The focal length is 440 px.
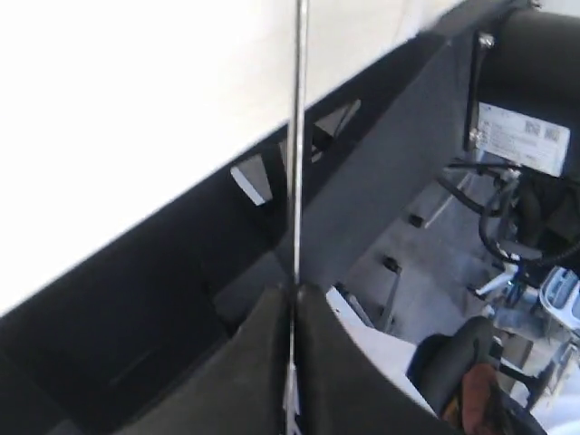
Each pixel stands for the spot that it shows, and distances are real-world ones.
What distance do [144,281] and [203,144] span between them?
0.155m

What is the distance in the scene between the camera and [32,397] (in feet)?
0.962

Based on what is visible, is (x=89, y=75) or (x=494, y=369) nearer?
(x=89, y=75)

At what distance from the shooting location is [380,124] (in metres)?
0.299

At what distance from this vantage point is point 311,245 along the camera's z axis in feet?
1.228

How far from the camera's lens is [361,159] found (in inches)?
12.52

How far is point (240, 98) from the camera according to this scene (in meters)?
0.197

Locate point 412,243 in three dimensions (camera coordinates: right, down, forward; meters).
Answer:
(0.605, 0.225, 2.175)

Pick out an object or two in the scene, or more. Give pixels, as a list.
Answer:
- thin grey metal skewer [298,136]

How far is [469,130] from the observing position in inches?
12.56

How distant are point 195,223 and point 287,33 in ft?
0.684

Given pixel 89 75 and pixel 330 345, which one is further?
pixel 89 75

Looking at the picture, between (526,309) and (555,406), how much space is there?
0.835m

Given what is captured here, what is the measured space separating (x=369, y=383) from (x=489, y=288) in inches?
134.25

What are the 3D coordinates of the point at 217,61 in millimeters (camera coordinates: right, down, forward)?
(-29, -55, 182)

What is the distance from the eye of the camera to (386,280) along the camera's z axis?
210.8cm

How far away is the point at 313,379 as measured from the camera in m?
0.074

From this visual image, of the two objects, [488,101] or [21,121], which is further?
[488,101]
